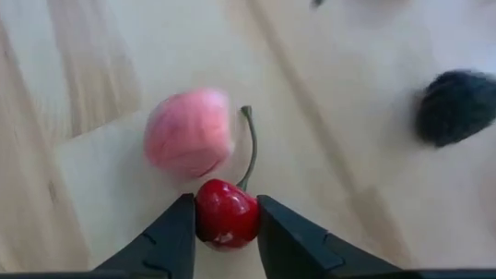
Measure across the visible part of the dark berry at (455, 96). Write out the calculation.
True size ≈ 2.5 cm
Opposite edges: (455, 70), (455, 142)
Size in the image = 142 - 70 = 72 px
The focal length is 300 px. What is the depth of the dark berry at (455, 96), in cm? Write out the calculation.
Distance = focal length · true size / size in the image = 300 · 2.5 / 72 = 10.4 cm
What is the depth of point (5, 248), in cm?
11.6
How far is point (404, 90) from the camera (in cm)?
11.7
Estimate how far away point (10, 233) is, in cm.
11.7
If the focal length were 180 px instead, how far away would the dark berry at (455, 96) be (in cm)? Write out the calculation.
Distance = focal length · true size / size in the image = 180 · 2.5 / 72 = 6.2 cm
